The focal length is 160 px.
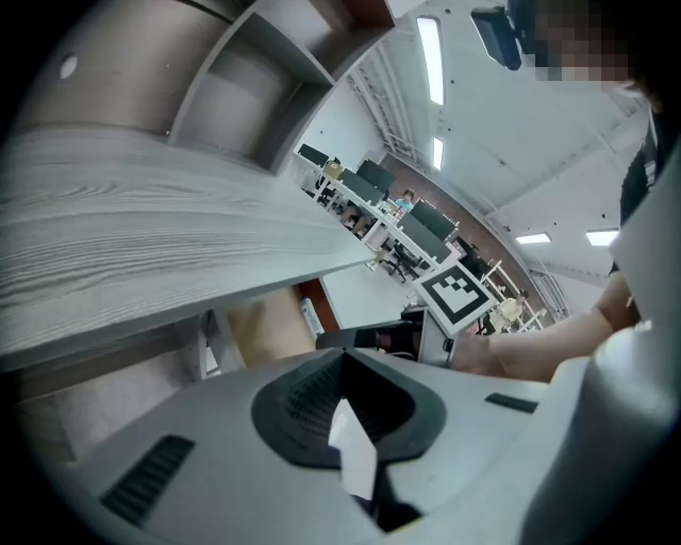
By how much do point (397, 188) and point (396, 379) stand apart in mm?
4026

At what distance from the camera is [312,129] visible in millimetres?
1901

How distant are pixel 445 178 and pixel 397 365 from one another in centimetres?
420.4

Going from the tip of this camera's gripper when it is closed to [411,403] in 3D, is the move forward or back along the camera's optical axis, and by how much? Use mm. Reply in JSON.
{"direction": "back", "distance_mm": 60}

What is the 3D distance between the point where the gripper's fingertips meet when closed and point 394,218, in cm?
154.8

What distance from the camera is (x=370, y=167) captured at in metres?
1.561

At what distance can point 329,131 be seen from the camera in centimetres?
208.0

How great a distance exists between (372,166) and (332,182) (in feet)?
1.619

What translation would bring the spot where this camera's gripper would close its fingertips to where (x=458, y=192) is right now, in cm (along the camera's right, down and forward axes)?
(253.7, -183.9, 271.3)

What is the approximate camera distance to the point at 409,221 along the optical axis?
1.345 metres

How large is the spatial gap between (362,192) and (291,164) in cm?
145.8

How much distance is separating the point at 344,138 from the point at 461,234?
10.000 ft

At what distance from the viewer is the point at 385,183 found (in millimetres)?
1526

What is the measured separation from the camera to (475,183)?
2.163 m

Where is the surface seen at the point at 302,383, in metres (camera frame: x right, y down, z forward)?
(-0.018, 0.052, 0.066)

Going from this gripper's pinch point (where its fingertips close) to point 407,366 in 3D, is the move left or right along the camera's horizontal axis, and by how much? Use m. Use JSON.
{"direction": "right", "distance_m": 0.028}

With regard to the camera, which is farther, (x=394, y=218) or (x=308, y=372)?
(x=394, y=218)

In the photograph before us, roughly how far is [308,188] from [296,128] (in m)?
2.845

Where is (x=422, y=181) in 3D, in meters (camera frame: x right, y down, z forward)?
(1.818, -2.063, 3.064)

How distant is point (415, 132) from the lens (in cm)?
212.5

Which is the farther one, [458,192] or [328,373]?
[458,192]

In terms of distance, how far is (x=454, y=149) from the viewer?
70.73 inches

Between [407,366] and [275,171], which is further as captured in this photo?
[275,171]

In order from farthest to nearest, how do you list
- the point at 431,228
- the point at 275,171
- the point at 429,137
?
the point at 429,137, the point at 431,228, the point at 275,171

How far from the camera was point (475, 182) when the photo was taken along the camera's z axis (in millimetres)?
2129

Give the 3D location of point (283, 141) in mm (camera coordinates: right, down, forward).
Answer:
(-122, -282, 271)

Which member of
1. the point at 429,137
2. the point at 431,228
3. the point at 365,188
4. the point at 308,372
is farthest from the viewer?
the point at 429,137
